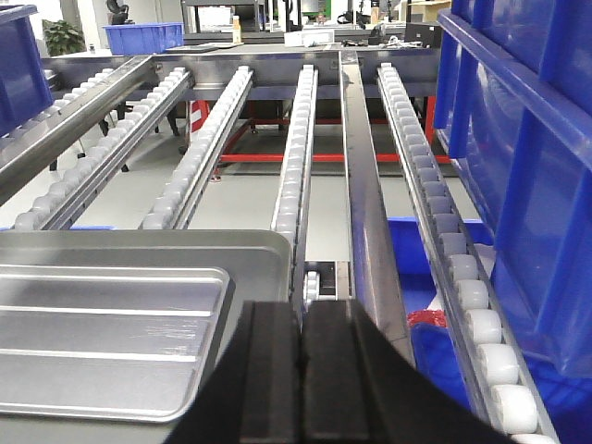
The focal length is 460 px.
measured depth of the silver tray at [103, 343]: 34.4 centimeters
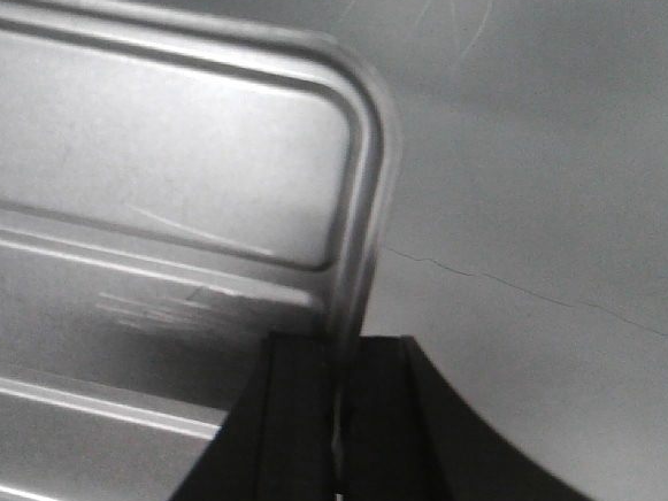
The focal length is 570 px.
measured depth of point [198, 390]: 13.2 centimeters
